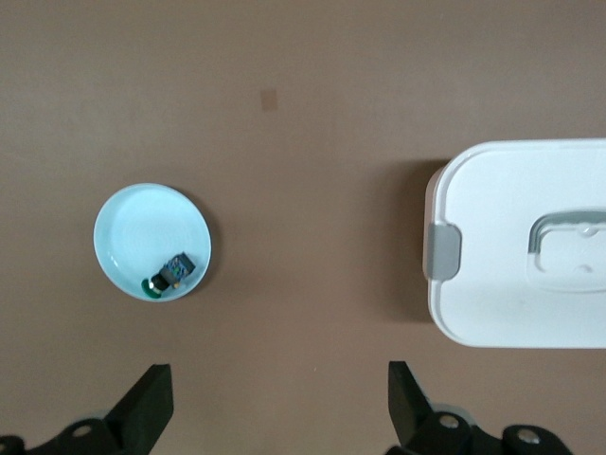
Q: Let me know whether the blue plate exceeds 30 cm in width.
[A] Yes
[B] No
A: [B]
